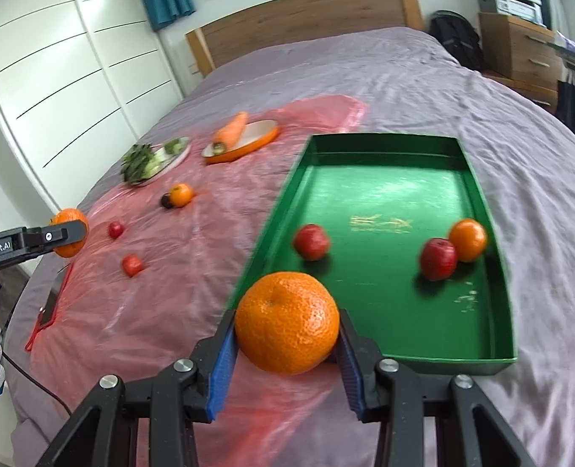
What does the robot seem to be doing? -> Picking up and moving round fruit-like objects
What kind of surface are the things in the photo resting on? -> A bed with a grey cover
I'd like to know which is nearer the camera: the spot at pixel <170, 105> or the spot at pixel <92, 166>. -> spot at pixel <92, 166>
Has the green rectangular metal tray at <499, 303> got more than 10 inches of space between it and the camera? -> No
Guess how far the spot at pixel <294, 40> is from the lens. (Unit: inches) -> 52.5
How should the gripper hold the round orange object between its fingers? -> Gently but firmly, around its sides
